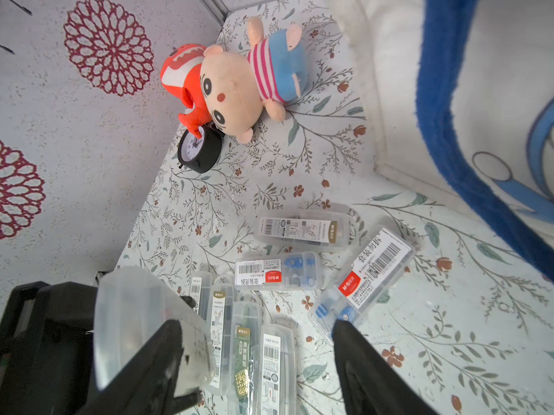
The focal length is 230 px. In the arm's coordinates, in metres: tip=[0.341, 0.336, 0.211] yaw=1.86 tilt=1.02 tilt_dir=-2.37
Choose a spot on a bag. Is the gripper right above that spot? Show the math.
Bag: at (521, 71)
Spot straight below the gripper: (373, 319)
Error right in the picture ≈ 0.108 m
Error up in the picture ≈ 0.094 m
Picture right, in the arm's axes = (cos(yaw), sin(yaw)) = (cos(1.86), sin(1.86)) = (-0.285, 0.958)
Picture up, in the arm's axes = (-sin(yaw), cos(yaw)) = (-0.958, -0.285)
Move = error right × picture right + error up × picture up = 0.108 × (-0.285, 0.958) + 0.094 × (-0.958, -0.285) = (-0.121, 0.077) m
Target = tip + move = (0.341, 0.336) + (-0.121, 0.077) = (0.220, 0.413) m
Length of the move = √((-0.121)² + 0.077²) = 0.143 m
Lined up (within 0.02 m)? 0.143 ≥ 0.02, so no
